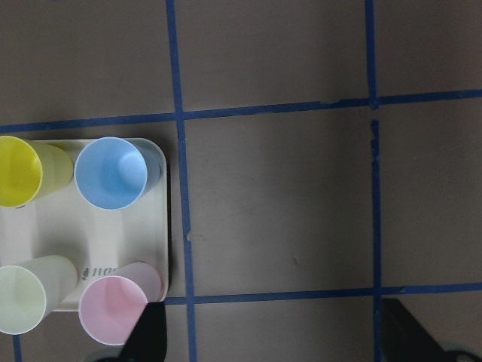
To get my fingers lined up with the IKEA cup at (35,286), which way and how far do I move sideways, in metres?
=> Left by 0.247 m.
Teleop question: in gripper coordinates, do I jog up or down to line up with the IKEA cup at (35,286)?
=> Down.
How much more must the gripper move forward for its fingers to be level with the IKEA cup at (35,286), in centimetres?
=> 22.1 cm.
